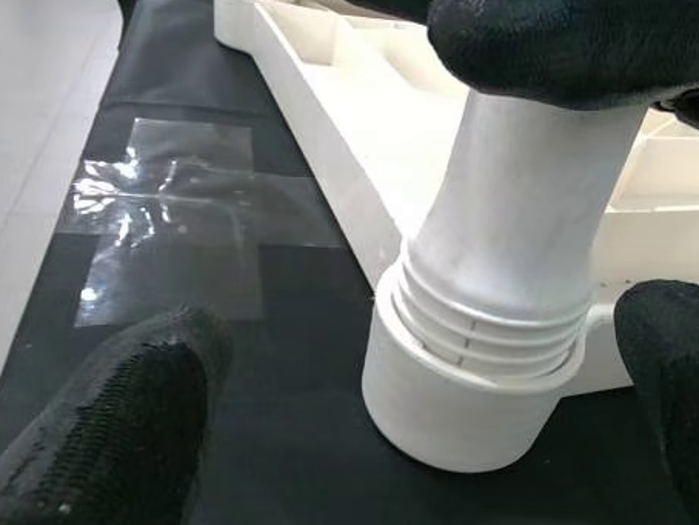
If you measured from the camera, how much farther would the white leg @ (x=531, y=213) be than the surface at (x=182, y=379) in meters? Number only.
0.037
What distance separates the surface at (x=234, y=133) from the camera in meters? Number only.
0.303
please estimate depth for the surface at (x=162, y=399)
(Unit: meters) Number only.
0.076
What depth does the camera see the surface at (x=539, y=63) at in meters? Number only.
0.073
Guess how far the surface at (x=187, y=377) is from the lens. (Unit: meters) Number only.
0.083
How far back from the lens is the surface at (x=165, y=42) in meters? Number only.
0.387
